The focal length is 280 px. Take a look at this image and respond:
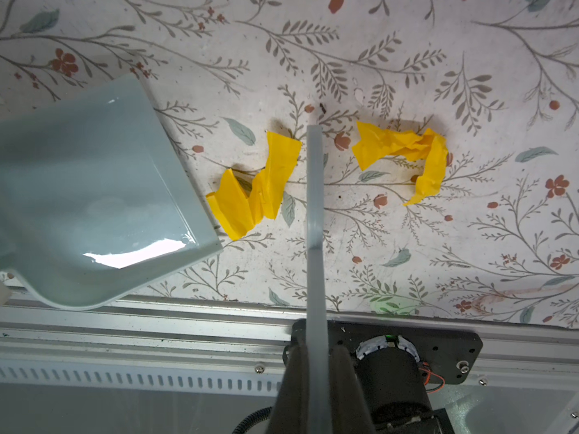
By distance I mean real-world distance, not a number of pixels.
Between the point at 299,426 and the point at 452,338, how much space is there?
10.89 inches

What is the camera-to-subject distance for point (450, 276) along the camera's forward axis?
0.805 ft

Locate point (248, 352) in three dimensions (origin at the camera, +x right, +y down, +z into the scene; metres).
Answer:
(-0.041, 0.135, 0.307)

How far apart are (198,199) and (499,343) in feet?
1.093

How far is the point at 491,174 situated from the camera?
199 millimetres

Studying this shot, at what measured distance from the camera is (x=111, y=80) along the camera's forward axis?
19.7cm

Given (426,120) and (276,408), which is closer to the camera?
(276,408)

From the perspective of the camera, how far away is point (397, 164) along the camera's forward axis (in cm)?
20.3

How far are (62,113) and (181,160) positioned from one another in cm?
7.8

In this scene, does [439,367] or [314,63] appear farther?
[439,367]

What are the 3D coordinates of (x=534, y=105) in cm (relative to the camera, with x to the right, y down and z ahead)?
(17.5, -7.4, 17.4)

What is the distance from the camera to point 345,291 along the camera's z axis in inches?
10.31

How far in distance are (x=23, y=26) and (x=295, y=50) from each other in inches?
6.62

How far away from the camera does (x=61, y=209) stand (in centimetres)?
22.8

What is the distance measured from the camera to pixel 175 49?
0.603ft

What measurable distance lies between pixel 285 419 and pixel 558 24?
0.821 ft

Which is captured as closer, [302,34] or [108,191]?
[302,34]

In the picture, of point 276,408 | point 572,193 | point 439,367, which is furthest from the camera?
point 439,367

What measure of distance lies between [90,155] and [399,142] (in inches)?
8.67

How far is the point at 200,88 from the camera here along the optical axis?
0.633 ft

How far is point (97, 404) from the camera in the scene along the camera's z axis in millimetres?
363

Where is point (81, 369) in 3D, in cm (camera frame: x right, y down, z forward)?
(-22.3, 15.5, 33.4)

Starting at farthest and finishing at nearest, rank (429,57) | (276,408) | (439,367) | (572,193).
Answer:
1. (439,367)
2. (572,193)
3. (429,57)
4. (276,408)
